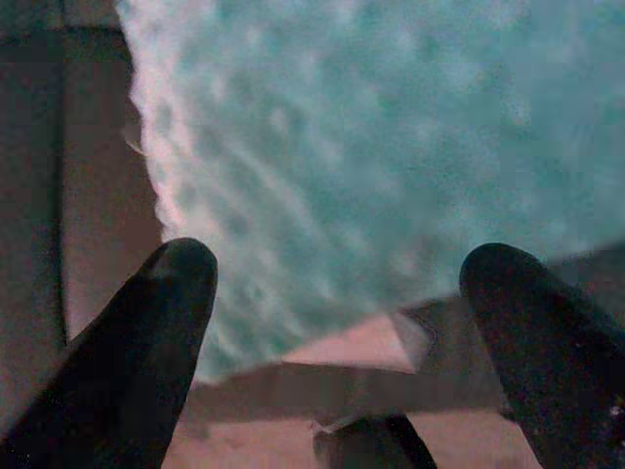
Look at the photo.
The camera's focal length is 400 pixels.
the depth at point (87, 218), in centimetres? 19.0 cm
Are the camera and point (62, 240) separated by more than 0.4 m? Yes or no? no
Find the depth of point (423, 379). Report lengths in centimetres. 19.5 cm
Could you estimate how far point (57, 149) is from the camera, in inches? 7.6 in
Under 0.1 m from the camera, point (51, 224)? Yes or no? no
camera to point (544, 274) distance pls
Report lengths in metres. 0.082 m
